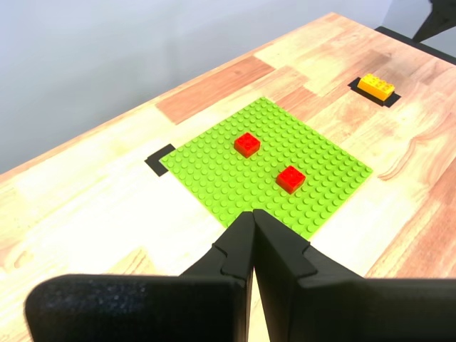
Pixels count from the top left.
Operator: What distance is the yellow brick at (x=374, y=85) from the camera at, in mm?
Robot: 582
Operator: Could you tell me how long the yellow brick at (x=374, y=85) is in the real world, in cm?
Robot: 6.7
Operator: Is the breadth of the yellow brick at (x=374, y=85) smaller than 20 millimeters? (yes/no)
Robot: no
